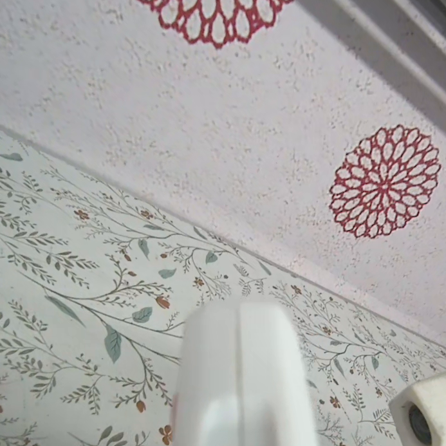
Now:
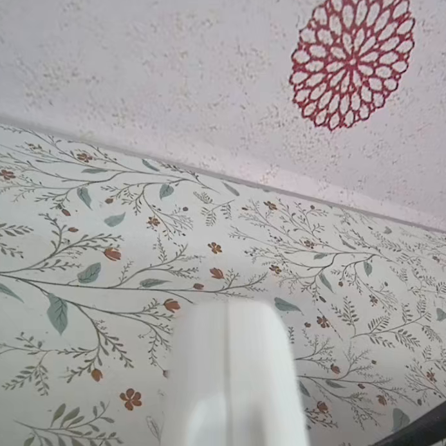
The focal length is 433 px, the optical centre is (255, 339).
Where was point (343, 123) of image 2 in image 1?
[368, 233]
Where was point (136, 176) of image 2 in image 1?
[187, 239]
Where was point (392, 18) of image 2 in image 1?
[422, 161]
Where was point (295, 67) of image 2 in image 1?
[337, 180]
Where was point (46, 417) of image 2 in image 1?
[95, 435]
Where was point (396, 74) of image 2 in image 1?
[418, 204]
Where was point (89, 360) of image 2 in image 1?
[135, 391]
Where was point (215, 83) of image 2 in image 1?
[268, 179]
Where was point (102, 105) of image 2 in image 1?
[168, 175]
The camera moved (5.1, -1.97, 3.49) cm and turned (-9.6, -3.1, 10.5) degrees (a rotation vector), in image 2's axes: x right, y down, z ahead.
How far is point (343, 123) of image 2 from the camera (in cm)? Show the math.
In image 1: (368, 233)
Lens distortion: small, but non-square pixels can throw off triangulation
Depth ~ 63.0 cm
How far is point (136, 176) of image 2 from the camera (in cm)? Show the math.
In image 1: (187, 239)
Lens distortion: small, but non-square pixels can throw off triangulation
Depth ~ 50.3 cm
